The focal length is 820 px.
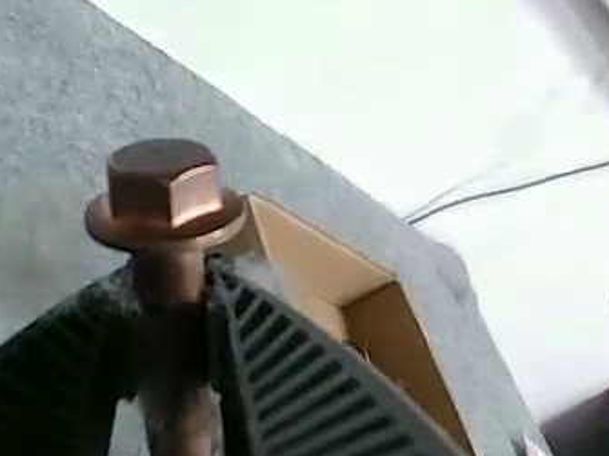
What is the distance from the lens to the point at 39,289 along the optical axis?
299 millimetres

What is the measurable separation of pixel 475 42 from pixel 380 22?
8.0cm

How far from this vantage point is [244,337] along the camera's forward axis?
110mm

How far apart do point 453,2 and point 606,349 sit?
0.59 meters

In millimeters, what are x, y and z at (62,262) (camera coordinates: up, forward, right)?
(-14, 320, -96)

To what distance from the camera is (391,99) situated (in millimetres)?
619

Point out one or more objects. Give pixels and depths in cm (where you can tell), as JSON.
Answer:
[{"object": "copper bolt", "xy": [164, 197]}, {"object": "cardboard box", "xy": [340, 284], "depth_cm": 49.1}]

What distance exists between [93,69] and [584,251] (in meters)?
0.57

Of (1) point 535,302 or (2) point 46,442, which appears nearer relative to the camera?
(2) point 46,442

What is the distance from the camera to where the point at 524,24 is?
596 mm

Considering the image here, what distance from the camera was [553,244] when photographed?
2.693ft

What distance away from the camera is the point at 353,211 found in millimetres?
645

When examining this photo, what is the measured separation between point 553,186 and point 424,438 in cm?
69.1

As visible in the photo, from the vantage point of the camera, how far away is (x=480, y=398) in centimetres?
63.7

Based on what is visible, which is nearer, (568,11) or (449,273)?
(568,11)

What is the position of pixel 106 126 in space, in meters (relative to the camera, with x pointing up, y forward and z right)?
(0.052, 0.410, -0.101)

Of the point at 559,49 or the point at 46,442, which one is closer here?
the point at 46,442

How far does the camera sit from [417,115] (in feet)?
2.10
